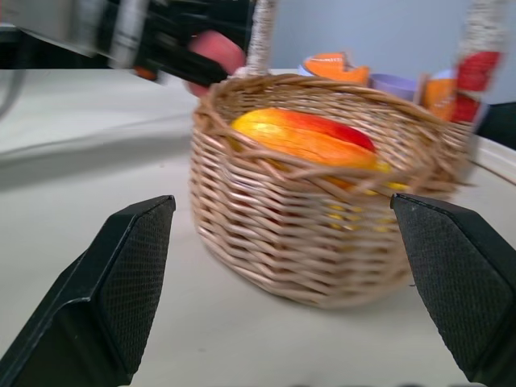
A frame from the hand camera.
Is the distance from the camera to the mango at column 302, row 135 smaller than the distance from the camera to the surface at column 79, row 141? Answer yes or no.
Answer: Yes.
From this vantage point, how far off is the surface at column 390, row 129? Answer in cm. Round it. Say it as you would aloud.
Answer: Thirty centimetres.
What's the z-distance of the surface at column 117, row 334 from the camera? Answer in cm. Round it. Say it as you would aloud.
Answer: Six centimetres.
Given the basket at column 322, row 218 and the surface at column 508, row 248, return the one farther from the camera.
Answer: The basket at column 322, row 218.
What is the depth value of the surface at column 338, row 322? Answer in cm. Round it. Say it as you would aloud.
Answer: Nineteen centimetres.
